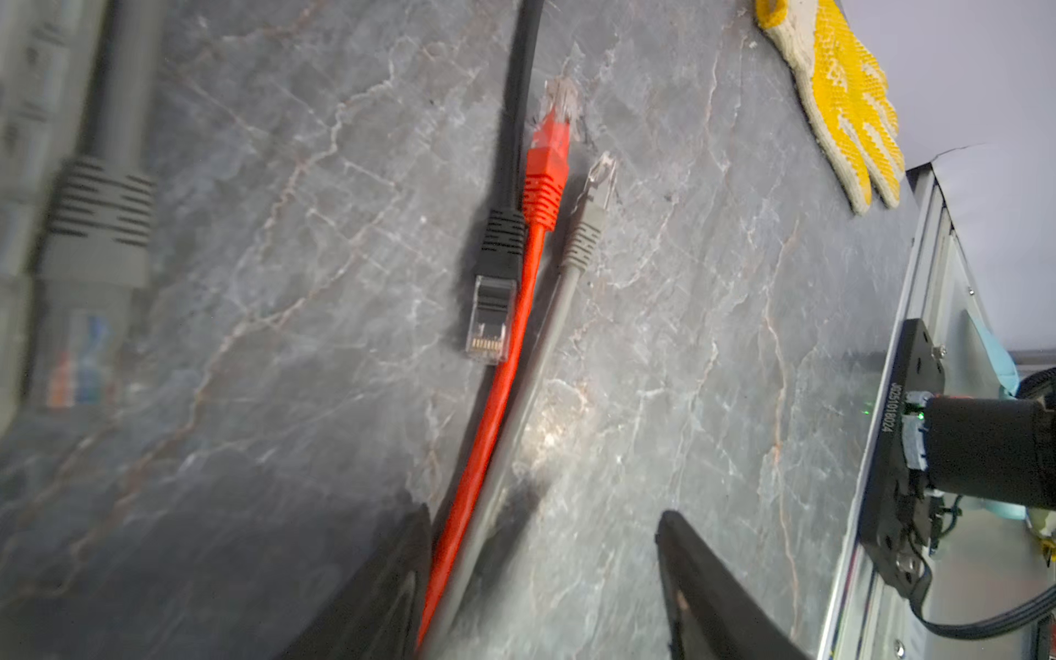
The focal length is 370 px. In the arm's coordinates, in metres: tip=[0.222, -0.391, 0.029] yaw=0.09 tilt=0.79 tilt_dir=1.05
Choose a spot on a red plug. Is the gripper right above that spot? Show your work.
Red plug: pixel (549, 160)
Going straight down, the gripper lands at: (498, 517)
Error right in the picture ~ 0.010 m
Error up in the picture ~ 0.102 m
Picture right, in the arm's axes = (cos(yaw), sin(yaw)) = (cos(0.09), sin(0.09)) = (0.996, 0.090)
Picture up, in the arm's axes = (-sin(yaw), cos(yaw)) = (-0.090, 0.996)
Move = error right * picture right + error up * picture up = 0.010 * (0.996, 0.090) + 0.102 * (-0.090, 0.996) = (0.001, 0.102) m
Goal = tip + move = (0.222, -0.391) + (0.001, 0.102) = (0.223, -0.289) m
Length of the move = sqrt(0.001**2 + 0.102**2) = 0.102 m
Lined up (within 0.02 m)? 0.102 >= 0.02, so no
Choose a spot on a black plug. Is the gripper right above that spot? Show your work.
Black plug: pixel (491, 308)
Going straight down, the gripper lands at: (498, 517)
Error right in the picture ~ -0.005 m
Error up in the picture ~ 0.058 m
Picture right, in the arm's axes = (cos(yaw), sin(yaw)) = (cos(0.09), sin(0.09)) = (0.996, 0.090)
Picture up, in the arm's axes = (-sin(yaw), cos(yaw)) = (-0.090, 0.996)
Move = error right * picture right + error up * picture up = -0.005 * (0.996, 0.090) + 0.058 * (-0.090, 0.996) = (-0.010, 0.057) m
Goal = tip + move = (0.222, -0.391) + (-0.010, 0.057) = (0.212, -0.334) m
Length of the move = sqrt((-0.010)**2 + 0.057**2) = 0.058 m
Lined up (within 0.02 m)? 0.058 >= 0.02, so no
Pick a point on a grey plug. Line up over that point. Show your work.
Grey plug: pixel (592, 210)
Going straight down, the gripper lands at: (498, 517)
Error right in the picture ~ 0.032 m
Error up in the picture ~ 0.094 m
Picture right, in the arm's axes = (cos(yaw), sin(yaw)) = (cos(0.09), sin(0.09)) = (0.996, 0.090)
Picture up, in the arm's axes = (-sin(yaw), cos(yaw)) = (-0.090, 0.996)
Move = error right * picture right + error up * picture up = 0.032 * (0.996, 0.090) + 0.094 * (-0.090, 0.996) = (0.023, 0.097) m
Goal = tip + move = (0.222, -0.391) + (0.023, 0.097) = (0.245, -0.294) m
Length of the move = sqrt(0.023**2 + 0.097**2) = 0.100 m
Already lined up (within 0.02 m)? 0.100 >= 0.02, so no
